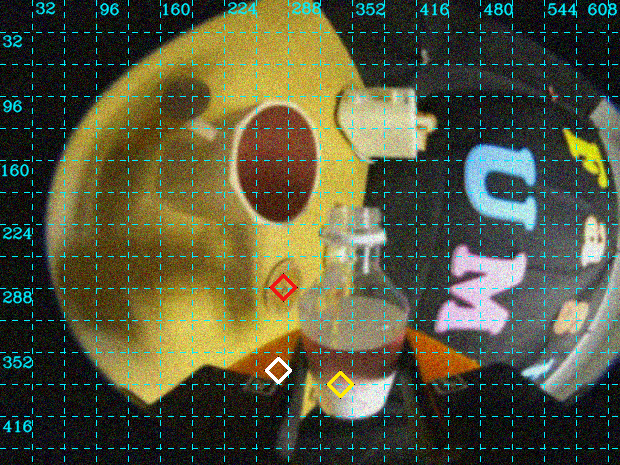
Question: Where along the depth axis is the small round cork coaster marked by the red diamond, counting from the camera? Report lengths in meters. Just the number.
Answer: 0.298

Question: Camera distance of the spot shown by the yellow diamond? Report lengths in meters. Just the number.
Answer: 0.093

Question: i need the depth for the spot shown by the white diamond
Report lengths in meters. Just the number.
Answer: 0.084

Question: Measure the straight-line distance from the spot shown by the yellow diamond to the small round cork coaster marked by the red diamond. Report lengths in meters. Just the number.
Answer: 0.212

